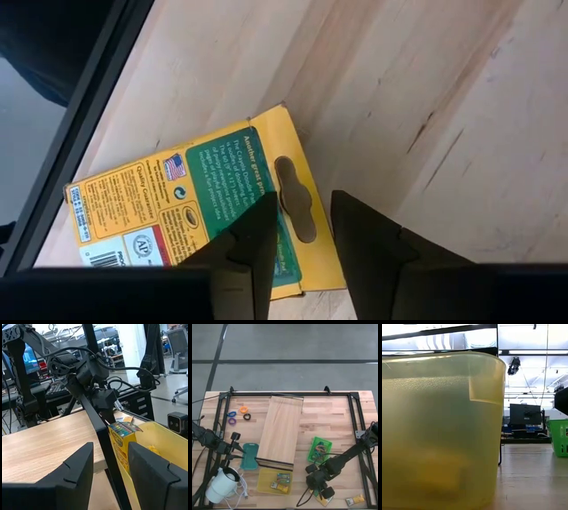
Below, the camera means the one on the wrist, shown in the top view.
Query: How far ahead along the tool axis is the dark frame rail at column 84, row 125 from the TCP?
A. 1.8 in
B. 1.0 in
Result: A.
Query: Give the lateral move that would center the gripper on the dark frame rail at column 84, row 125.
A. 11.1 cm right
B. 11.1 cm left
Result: B.
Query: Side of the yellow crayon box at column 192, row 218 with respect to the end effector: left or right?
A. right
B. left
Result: B.
